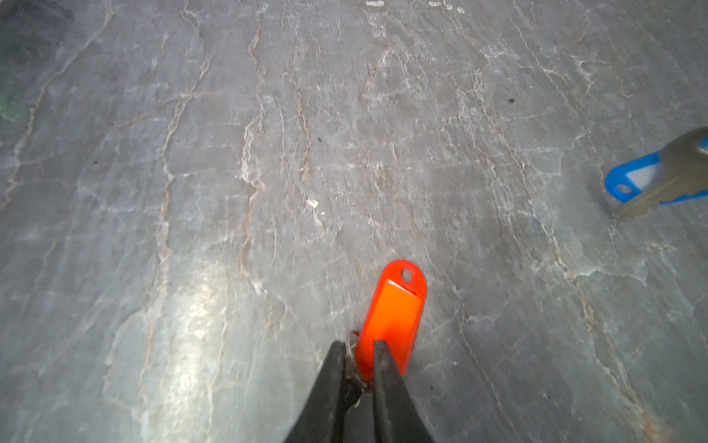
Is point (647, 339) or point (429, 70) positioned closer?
point (647, 339)

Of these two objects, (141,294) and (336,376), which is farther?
(141,294)

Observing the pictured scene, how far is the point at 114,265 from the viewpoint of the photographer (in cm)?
10.7

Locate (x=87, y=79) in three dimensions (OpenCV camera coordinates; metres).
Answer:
(-0.153, -0.070, 0.140)

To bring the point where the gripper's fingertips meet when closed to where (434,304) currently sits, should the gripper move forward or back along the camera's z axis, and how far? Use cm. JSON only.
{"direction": "forward", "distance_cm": 1.9}

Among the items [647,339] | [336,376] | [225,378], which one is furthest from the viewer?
[647,339]

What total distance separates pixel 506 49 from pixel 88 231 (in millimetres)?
270

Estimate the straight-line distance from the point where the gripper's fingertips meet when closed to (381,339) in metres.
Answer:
0.01

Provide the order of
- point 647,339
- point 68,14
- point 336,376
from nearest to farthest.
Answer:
point 336,376
point 647,339
point 68,14

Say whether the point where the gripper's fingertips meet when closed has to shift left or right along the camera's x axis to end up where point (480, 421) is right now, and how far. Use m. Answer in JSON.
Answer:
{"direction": "right", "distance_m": 0.050}

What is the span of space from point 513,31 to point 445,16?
0.06m

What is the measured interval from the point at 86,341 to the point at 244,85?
0.14 meters

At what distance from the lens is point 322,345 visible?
10.3 centimetres

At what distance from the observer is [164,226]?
0.376 ft

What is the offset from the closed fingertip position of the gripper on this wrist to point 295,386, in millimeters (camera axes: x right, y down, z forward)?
(-23, 13, 3)

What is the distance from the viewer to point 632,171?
4.82 inches

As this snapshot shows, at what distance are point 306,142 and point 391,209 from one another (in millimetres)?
58

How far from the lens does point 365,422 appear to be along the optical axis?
95mm

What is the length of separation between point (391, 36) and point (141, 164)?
0.17 metres

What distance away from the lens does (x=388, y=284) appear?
109mm

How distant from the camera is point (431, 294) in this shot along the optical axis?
115mm

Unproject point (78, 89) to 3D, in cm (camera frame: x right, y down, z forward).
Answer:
(-15.4, -6.4, 13.7)

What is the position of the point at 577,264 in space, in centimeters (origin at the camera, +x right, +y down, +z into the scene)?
(11.3, 2.5, 12.7)

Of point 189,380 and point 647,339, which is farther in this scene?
point 647,339

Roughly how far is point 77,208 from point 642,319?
0.891 ft

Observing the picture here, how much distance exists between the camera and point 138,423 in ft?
0.29

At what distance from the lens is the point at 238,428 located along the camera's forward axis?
0.298 ft
